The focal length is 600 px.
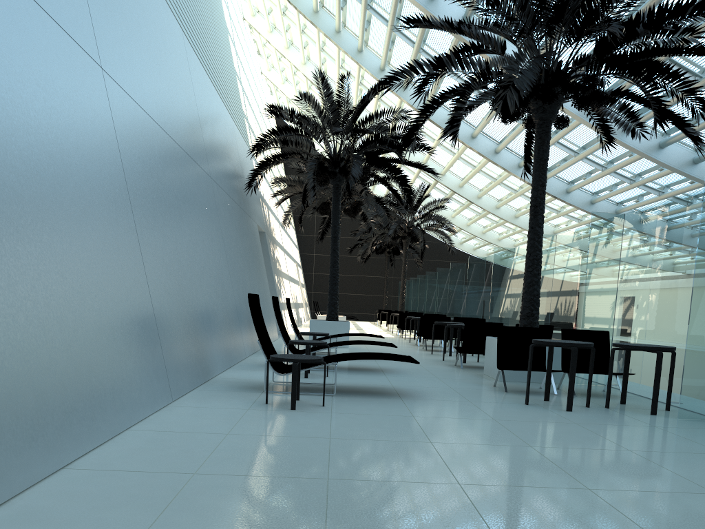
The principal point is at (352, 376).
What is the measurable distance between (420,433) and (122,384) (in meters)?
2.51

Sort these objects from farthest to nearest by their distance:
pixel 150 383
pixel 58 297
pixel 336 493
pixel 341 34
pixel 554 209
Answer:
pixel 554 209 > pixel 341 34 > pixel 150 383 > pixel 58 297 > pixel 336 493

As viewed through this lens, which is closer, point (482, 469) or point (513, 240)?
point (482, 469)

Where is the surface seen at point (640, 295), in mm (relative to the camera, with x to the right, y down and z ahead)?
(4094, -1152, 8529)

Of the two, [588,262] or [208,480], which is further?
[588,262]

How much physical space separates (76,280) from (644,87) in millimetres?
7827

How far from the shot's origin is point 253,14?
2554 cm

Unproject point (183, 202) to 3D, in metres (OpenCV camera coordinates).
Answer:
(-2.31, -2.37, 8.20)

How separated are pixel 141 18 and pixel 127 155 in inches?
113

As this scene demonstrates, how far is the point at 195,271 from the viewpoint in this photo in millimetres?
8175

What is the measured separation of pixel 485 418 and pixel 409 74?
6.05 metres

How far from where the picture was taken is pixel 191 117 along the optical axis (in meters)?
9.83

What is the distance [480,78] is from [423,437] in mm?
6188

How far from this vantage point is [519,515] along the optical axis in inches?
127

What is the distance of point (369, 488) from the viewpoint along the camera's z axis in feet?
11.8

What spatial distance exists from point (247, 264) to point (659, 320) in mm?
8678

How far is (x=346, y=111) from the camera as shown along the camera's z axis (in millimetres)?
14286

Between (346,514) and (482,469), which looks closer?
(346,514)

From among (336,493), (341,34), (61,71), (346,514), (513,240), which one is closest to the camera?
(346,514)

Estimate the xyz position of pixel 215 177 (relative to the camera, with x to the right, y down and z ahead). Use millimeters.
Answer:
(-2559, -3704, 11183)

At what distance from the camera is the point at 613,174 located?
1808 centimetres

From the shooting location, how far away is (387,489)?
357cm

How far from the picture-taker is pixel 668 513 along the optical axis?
3.38 metres
